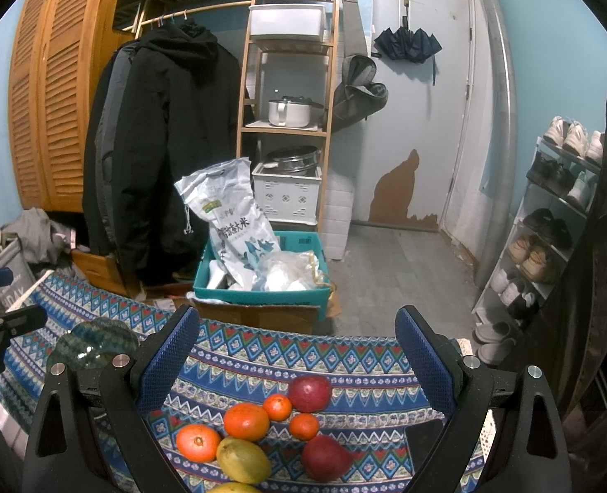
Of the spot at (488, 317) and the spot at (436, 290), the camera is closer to the spot at (488, 317).
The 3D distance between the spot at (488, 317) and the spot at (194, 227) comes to 1.31 m.
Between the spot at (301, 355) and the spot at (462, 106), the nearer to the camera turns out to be the spot at (301, 355).
